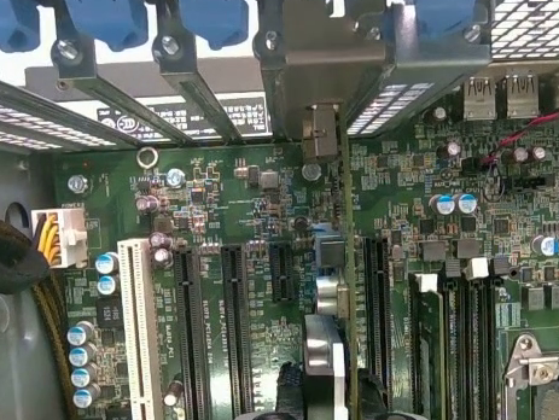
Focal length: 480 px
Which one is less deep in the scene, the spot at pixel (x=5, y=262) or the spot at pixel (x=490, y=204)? The spot at pixel (x=5, y=262).
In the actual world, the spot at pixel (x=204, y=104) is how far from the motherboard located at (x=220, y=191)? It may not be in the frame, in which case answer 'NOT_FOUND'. 7.9 centimetres.
